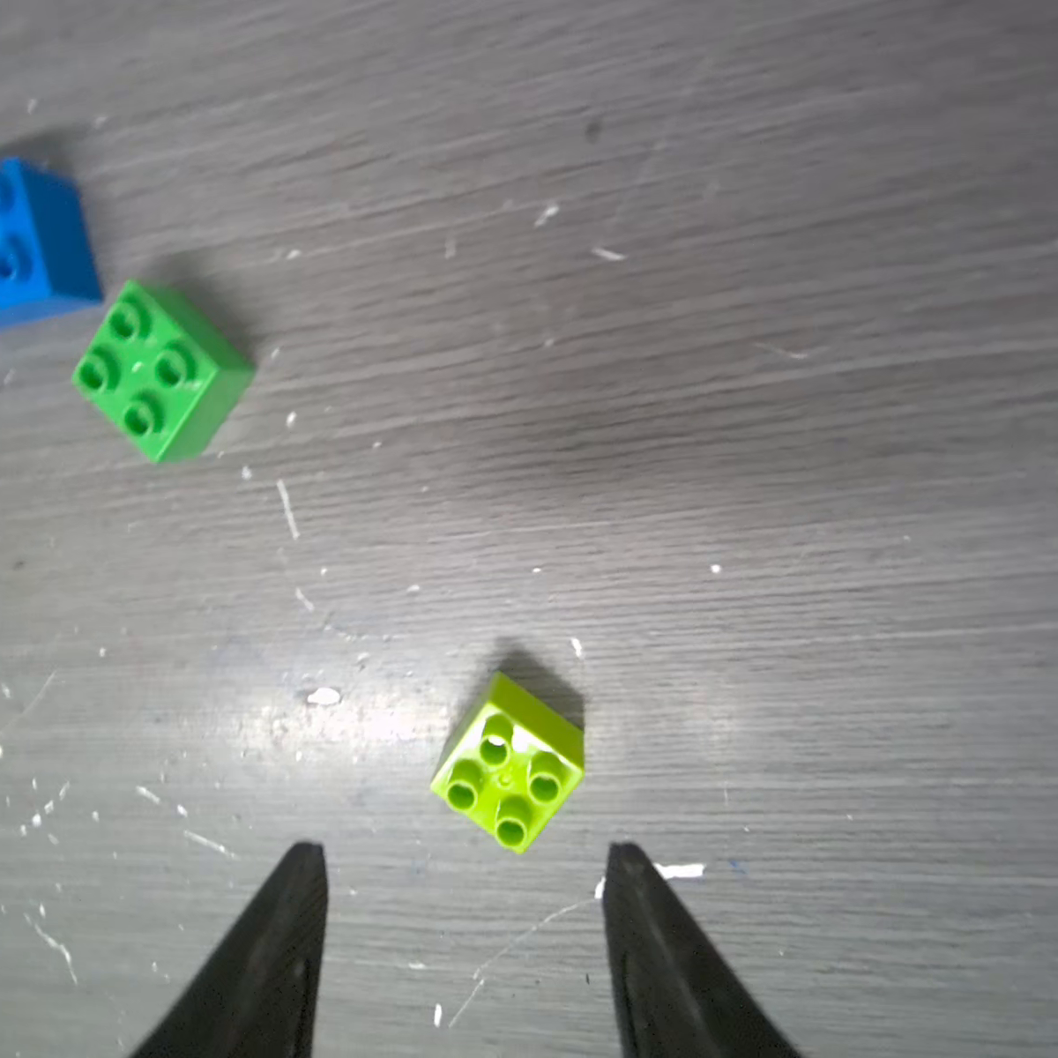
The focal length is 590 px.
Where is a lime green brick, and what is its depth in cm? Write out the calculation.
Pixel: (160, 372)
Opposite edges: (112, 421), (208, 322)
Size in pixels = √((208 − 112)² + (421 − 322)²) = 138 px
Actual size ≈ 3.5 cm
Distance = focal length × actual size / size in pixels = 590 × 3.5 / 138 = 15.0 cm
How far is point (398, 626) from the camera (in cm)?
17.9
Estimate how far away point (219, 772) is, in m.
0.202
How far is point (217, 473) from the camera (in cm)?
18.0
